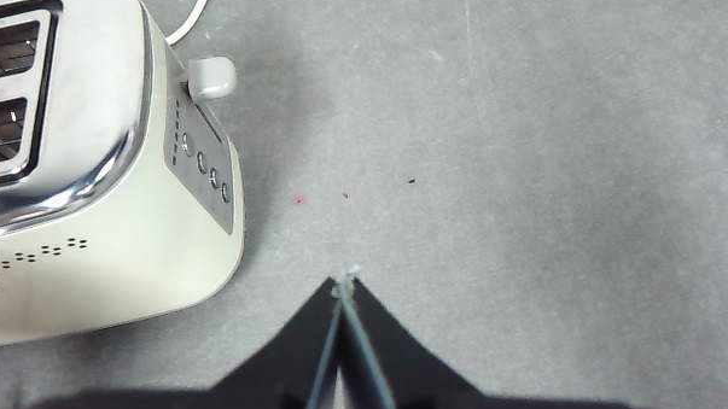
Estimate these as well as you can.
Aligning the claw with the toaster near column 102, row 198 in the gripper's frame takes 11.3 centimetres to the left and 2.4 centimetres down.
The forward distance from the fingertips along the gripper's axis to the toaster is 11.4 centimetres.
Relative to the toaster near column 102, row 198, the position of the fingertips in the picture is lower.
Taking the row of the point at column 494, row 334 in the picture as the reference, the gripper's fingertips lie above it.
